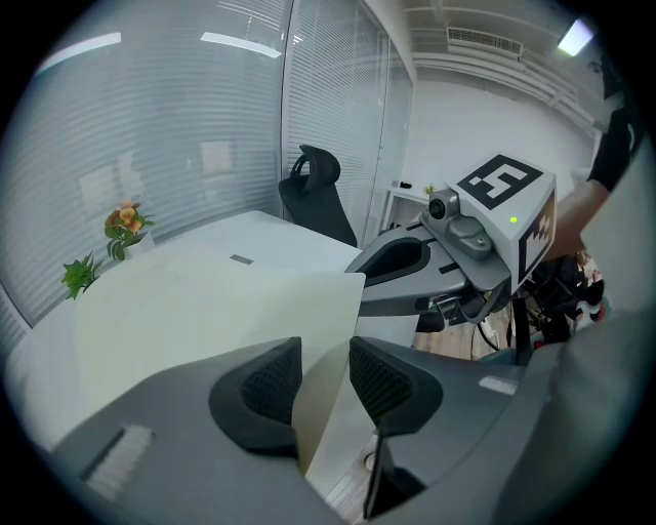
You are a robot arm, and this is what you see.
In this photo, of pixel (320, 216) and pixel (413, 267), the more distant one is pixel (320, 216).
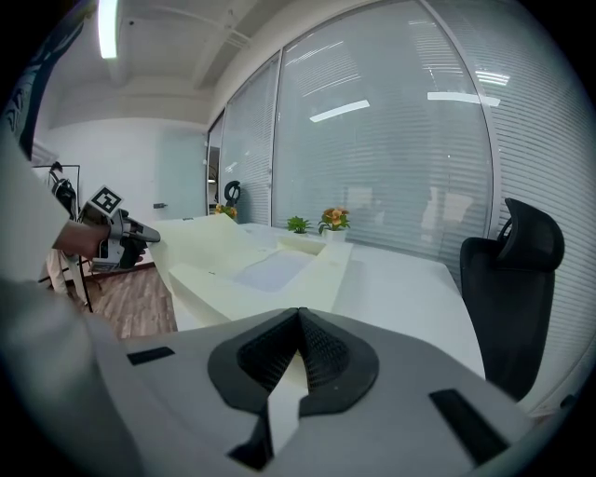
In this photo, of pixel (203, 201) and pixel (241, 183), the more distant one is pixel (203, 201).
